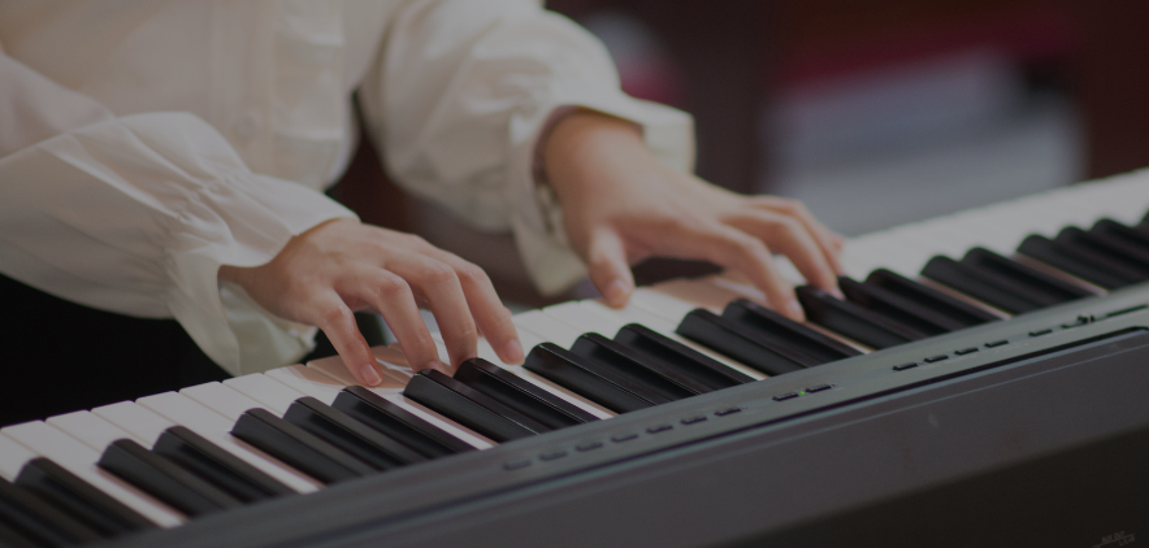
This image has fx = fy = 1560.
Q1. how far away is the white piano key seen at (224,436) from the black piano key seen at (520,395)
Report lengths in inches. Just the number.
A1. 6.4

